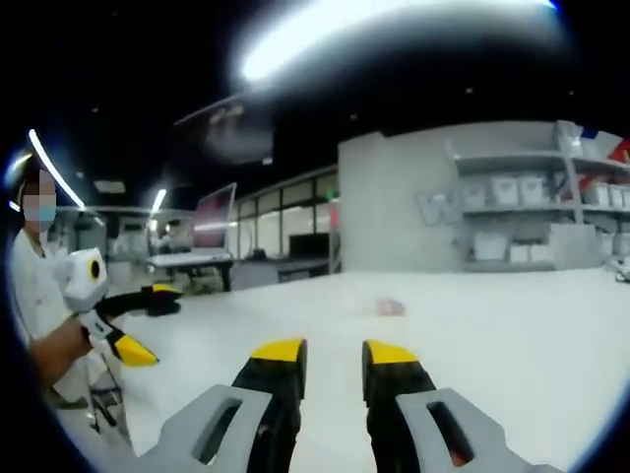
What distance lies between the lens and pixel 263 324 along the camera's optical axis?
40.1cm

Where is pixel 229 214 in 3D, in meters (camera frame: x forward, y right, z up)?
(0.642, -0.328, 0.099)

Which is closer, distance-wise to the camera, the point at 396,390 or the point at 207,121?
the point at 396,390

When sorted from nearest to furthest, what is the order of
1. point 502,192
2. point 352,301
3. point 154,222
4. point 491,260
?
point 352,301
point 502,192
point 491,260
point 154,222

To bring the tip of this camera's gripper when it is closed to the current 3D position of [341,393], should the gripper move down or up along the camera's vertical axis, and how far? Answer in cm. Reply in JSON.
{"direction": "down", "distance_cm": 11.1}

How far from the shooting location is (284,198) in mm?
4699

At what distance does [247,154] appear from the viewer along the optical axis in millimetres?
634

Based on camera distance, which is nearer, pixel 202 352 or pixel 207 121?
pixel 202 352

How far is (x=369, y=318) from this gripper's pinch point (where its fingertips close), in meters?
0.34

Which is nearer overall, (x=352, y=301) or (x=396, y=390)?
(x=396, y=390)

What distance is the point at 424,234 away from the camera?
2.85 metres

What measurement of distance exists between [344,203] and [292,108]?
1.75 m

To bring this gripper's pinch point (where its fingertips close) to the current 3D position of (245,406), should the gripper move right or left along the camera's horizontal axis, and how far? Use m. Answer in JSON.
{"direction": "left", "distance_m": 0.036}

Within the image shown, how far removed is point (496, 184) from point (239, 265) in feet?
11.24

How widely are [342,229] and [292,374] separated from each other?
3.40 meters

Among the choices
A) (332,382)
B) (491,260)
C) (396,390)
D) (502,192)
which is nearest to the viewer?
(396,390)

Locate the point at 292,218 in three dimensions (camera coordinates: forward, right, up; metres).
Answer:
(4.589, -0.772, 0.568)

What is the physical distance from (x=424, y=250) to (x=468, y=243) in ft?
2.20

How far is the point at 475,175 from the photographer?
225.1 cm

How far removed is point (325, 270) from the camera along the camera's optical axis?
298.3 centimetres

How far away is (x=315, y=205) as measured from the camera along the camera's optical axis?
4.31m

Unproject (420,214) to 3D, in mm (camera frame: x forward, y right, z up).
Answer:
(2897, 1400, 442)

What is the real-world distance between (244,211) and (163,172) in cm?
484.3

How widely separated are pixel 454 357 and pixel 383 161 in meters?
3.35

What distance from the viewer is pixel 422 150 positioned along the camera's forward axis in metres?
2.81

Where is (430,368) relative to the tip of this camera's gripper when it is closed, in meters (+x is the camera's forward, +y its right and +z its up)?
(0.088, 0.125, -0.109)

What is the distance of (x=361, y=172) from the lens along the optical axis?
329.4 cm
